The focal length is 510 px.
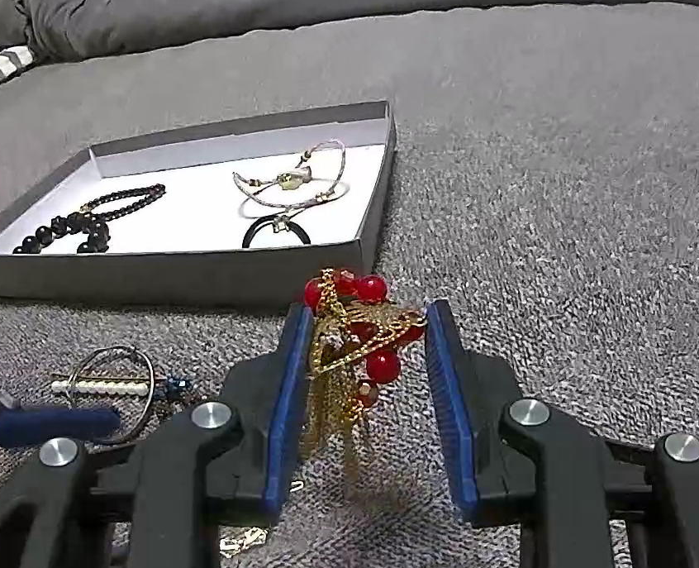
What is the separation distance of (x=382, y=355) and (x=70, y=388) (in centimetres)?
17.3

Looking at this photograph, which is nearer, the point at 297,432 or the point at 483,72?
the point at 297,432

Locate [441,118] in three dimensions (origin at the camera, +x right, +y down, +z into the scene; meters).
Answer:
(0.079, -0.140, 0.414)

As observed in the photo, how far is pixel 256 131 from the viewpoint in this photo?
0.39 meters

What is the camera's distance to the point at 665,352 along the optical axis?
0.19 meters

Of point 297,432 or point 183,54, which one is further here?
point 183,54

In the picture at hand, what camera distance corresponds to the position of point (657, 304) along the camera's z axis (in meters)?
0.20

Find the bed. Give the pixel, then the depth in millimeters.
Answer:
[661,233], 234 millimeters

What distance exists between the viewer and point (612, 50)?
1.659 ft

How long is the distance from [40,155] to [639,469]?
2.140 feet

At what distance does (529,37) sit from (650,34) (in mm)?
181

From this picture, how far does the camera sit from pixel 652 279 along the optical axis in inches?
8.46

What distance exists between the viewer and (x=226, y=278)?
0.780 ft

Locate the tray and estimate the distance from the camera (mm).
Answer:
(173,274), 242 mm

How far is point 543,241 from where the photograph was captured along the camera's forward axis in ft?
0.82

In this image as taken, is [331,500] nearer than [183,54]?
Yes

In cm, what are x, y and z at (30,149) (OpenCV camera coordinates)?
(-41.7, -15.6, 55.1)

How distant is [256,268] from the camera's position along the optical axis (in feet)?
0.76
